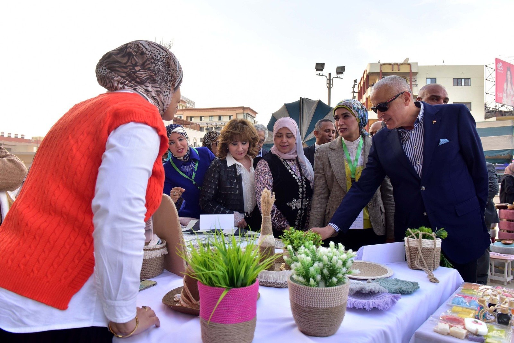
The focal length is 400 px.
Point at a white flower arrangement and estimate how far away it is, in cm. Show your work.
Pixel: (321, 265)
Endpoints: (286, 262), (359, 271)
Size in pixels = √((359 - 286)² + (271 - 262)²) = 74 px
Physical size ≈ 18.6 cm
Distance = focal length × physical size / size in pixels = 400 × 18.6 / 74 = 100.5 cm
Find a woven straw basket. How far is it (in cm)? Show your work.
Pixel: (318, 307)
Endpoints: (289, 301), (344, 313)
Size in pixels = √((344 - 289)² + (313 - 301)²) = 56 px
Physical size ≈ 13.8 cm
Distance = focal length × physical size / size in pixels = 400 × 13.8 / 56 = 98.6 cm
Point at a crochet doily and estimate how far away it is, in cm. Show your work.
Pixel: (372, 301)
Endpoints: (348, 301), (401, 296)
Size in pixels = √((401 - 348)² + (301 - 296)²) = 53 px
Physical size ≈ 15.3 cm
Distance = focal length × physical size / size in pixels = 400 × 15.3 / 53 = 115.5 cm
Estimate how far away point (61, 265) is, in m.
0.93
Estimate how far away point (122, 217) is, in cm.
88.2
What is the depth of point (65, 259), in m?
0.94
